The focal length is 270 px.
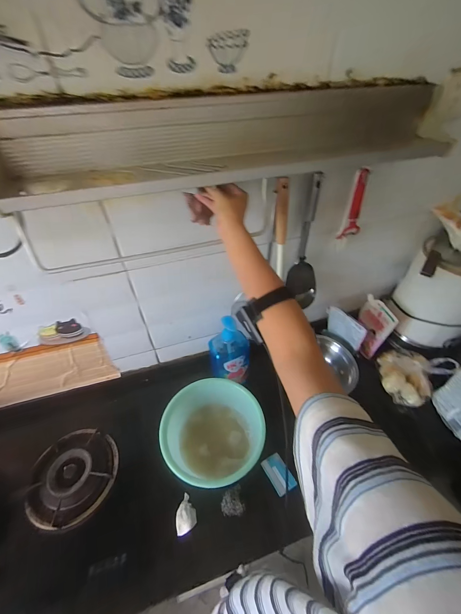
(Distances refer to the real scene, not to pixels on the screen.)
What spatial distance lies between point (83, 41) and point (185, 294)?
1.810 feet

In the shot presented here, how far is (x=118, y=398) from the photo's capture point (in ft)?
2.906

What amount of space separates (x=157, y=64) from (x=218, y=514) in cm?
89.4

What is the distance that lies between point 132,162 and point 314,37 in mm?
397

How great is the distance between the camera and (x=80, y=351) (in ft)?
2.434

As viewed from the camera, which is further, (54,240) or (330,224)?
(330,224)

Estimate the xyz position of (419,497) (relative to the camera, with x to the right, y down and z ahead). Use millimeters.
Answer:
(114, 116, 160)

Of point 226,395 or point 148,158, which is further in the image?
point 226,395

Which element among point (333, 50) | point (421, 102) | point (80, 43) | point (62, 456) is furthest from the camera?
point (62, 456)

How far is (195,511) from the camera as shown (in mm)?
636

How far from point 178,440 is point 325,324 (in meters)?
0.642

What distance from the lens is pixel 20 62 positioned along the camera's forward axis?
1.181 ft

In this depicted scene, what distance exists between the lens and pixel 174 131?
0.442 m

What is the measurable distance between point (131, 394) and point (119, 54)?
2.791 feet

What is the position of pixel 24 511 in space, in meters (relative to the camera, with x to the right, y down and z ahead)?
(-0.491, 0.488, 0.632)

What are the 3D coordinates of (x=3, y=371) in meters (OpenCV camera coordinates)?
(-0.609, 0.173, 0.711)

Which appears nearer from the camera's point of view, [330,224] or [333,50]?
[333,50]

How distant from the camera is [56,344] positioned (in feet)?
2.292

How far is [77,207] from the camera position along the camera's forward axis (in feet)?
1.606

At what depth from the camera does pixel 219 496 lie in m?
0.649

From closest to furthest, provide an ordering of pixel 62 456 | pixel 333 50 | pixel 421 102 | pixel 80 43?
1. pixel 80 43
2. pixel 333 50
3. pixel 421 102
4. pixel 62 456

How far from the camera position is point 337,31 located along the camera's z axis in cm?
46.3

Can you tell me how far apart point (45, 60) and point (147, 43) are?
0.143 meters
